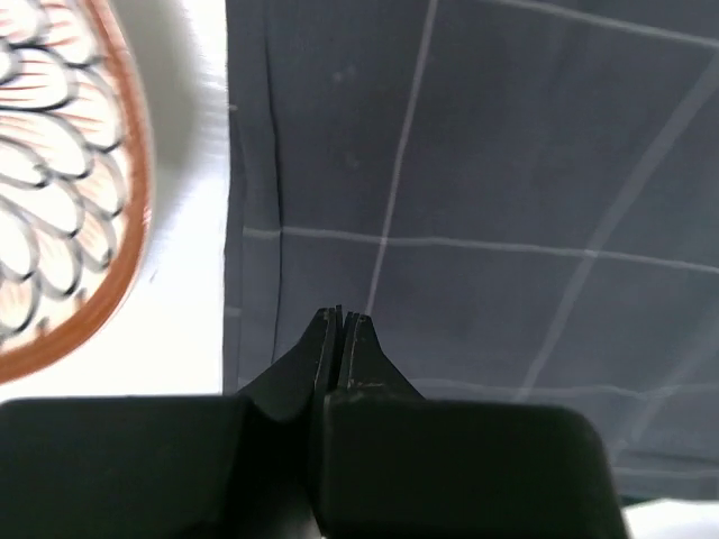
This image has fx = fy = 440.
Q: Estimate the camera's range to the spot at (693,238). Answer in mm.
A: The camera is 200 mm from the spot at (693,238).
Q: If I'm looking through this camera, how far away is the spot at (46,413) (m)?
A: Approximately 0.034 m.
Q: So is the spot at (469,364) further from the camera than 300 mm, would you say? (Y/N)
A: N
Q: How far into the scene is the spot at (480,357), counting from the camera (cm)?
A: Depth: 23.3 cm.
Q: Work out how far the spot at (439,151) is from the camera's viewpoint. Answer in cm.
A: Estimated at 16.7 cm.
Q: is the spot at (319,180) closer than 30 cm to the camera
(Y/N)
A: Y
